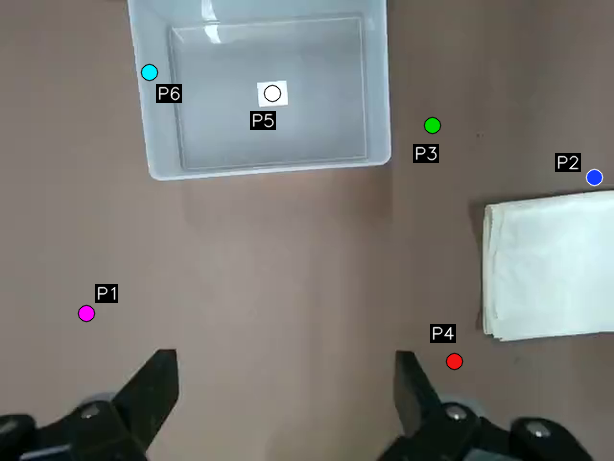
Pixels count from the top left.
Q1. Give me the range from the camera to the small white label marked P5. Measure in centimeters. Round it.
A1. Roughly 58 cm.

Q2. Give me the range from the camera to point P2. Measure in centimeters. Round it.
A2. Roughly 60 cm.

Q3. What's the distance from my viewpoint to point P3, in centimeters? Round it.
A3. Roughly 58 cm.

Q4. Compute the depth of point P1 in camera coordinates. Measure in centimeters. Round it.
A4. Roughly 62 cm.

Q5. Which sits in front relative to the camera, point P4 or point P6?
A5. Point P6.

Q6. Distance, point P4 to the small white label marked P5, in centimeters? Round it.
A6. Roughly 54 cm.

